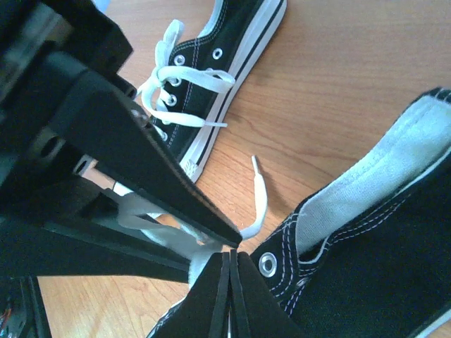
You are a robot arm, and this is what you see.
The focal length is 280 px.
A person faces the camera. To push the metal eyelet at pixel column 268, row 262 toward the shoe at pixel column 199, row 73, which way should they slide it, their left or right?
Right
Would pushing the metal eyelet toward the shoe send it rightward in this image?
No
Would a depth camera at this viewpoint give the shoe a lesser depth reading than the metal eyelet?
No
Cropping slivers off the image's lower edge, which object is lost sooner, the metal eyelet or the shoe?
The metal eyelet
